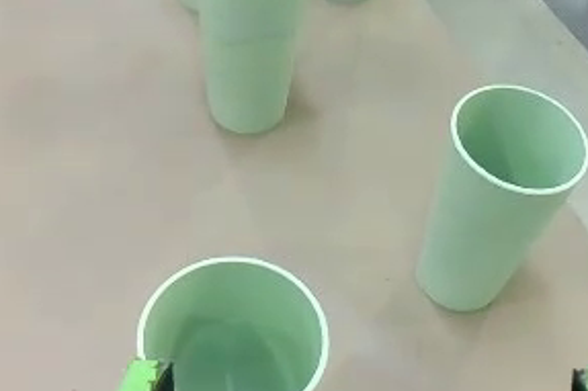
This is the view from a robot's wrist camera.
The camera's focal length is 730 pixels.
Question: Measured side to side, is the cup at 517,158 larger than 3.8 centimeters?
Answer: Yep

